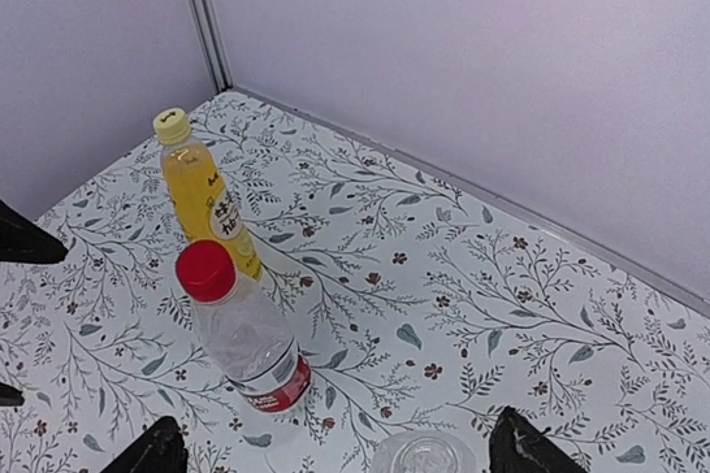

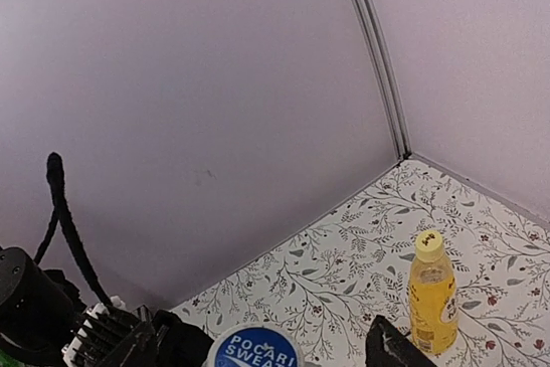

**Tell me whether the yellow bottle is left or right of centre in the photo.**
right

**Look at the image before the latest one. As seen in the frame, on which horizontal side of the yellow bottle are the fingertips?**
right

